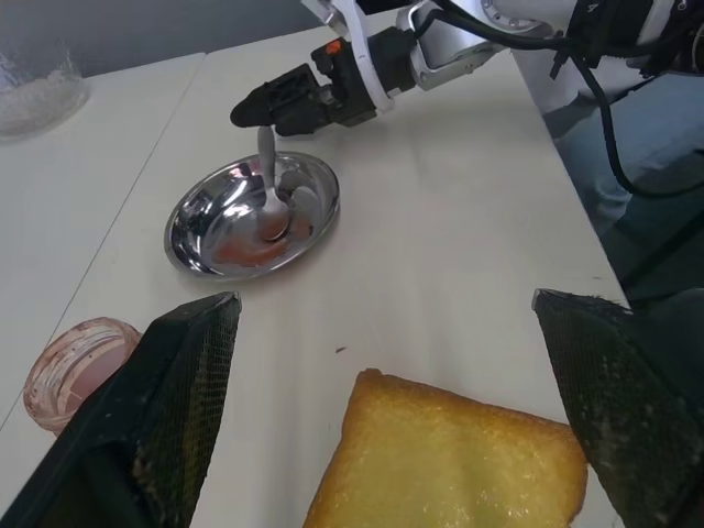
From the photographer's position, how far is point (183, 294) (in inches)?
12.71

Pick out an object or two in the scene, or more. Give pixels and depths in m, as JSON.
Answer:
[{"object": "spoon", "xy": [268, 199], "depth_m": 0.359}]

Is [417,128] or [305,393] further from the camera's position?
[417,128]

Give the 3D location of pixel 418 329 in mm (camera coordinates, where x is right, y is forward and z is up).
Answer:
(41, 259, -35)

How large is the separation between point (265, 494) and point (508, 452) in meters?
0.12

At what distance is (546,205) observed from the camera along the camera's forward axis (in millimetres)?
299

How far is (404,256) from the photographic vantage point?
297 millimetres

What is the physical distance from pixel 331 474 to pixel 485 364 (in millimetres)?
100

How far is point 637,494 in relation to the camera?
67 millimetres

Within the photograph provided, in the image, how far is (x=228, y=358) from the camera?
9.3cm

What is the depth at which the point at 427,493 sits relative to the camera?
18.1 centimetres

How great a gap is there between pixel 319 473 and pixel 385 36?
28.6 centimetres

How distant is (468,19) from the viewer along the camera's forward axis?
0.907 ft

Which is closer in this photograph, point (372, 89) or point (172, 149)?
point (372, 89)

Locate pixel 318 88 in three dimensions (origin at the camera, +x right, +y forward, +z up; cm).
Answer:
(-2.3, 32.8, 13.9)

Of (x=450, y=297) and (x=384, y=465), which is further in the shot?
(x=450, y=297)

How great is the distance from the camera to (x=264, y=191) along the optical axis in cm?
36.6

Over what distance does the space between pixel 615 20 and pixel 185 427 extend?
321 millimetres
